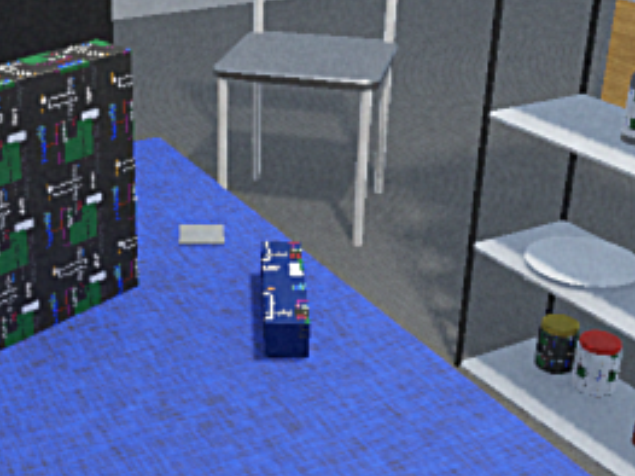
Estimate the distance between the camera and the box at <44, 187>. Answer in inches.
Looks like 43.1 in.
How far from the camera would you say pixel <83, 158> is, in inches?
Looks like 44.4 in.
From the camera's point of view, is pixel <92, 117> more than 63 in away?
no
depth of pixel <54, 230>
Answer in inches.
It's roughly 44.2 in from the lens.
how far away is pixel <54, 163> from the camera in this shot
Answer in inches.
43.2 in from the camera.
